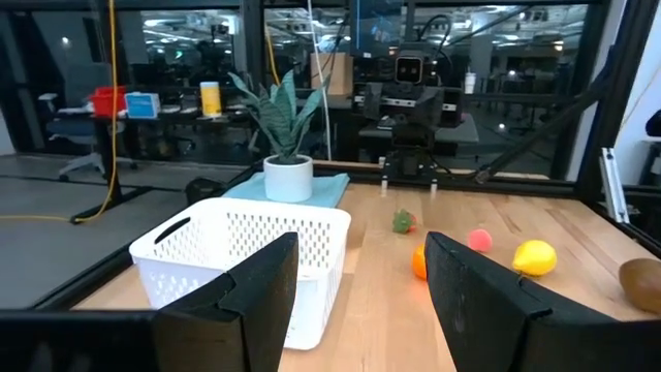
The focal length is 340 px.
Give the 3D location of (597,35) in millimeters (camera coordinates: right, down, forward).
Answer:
(2437, -1422, 3059)

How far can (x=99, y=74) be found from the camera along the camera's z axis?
333.7cm

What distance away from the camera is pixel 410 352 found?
305mm

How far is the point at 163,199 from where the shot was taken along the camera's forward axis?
9.342 feet

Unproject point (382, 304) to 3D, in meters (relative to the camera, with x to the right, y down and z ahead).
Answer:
(0.054, 0.127, 0.371)

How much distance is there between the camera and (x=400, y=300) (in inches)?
14.86

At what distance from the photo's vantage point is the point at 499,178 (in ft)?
2.474

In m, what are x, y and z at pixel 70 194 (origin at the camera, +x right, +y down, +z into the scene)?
(-2.301, 0.046, 2.897)

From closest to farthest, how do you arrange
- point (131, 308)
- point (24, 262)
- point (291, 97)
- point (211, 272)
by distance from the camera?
1. point (211, 272)
2. point (131, 308)
3. point (291, 97)
4. point (24, 262)

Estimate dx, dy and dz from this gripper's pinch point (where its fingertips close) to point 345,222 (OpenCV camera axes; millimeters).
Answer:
(3, 18, 271)

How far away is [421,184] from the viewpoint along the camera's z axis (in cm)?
74.1

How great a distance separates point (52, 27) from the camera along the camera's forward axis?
3.411 m

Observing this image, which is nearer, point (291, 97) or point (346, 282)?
point (346, 282)

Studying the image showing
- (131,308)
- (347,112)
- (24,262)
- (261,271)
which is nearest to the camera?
(261,271)

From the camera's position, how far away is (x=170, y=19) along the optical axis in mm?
3305

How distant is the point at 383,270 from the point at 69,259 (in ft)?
7.313

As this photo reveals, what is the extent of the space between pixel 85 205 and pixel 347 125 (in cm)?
263.1

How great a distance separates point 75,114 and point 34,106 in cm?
195.4

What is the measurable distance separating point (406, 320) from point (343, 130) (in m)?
0.813

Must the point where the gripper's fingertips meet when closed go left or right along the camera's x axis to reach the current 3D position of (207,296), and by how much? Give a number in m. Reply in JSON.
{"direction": "left", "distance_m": 0.035}

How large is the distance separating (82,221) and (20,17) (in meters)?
2.616

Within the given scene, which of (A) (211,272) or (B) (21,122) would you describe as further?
(B) (21,122)

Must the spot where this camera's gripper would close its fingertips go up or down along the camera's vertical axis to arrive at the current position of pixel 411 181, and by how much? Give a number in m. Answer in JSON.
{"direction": "up", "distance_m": 0.037}

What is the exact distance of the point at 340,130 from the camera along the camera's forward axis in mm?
1091

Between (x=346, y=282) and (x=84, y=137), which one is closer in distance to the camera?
(x=346, y=282)

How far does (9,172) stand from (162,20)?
2.188 metres

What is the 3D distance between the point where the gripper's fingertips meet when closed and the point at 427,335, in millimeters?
264
